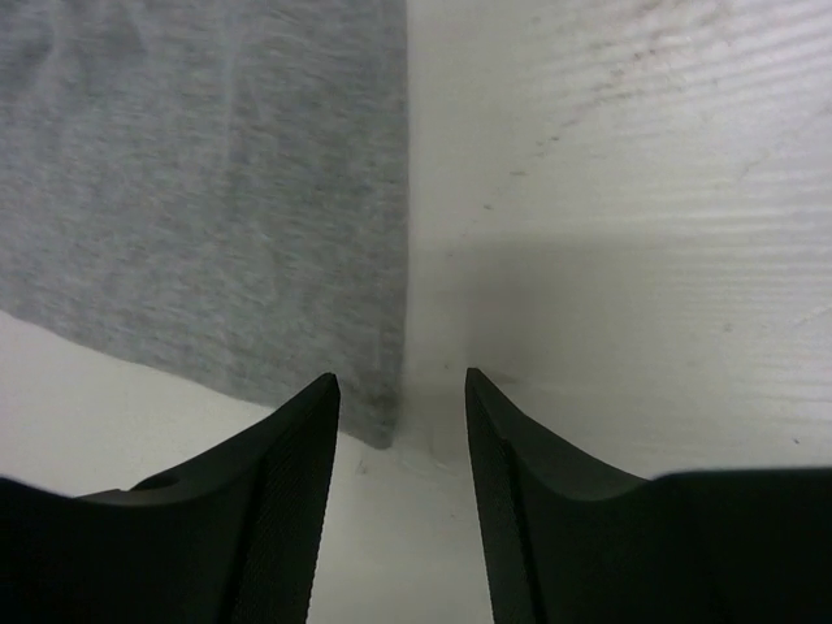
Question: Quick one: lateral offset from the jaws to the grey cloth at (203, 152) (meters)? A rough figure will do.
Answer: That's 0.07m left.

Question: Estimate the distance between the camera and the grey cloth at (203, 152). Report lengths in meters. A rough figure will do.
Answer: I'd estimate 0.17m.

